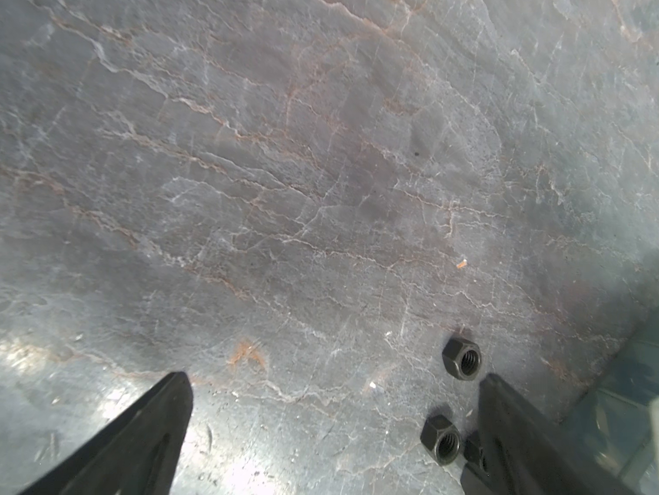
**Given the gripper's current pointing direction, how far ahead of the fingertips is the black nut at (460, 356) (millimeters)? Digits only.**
61

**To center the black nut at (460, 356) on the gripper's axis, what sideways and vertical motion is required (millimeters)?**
right 79, down 56

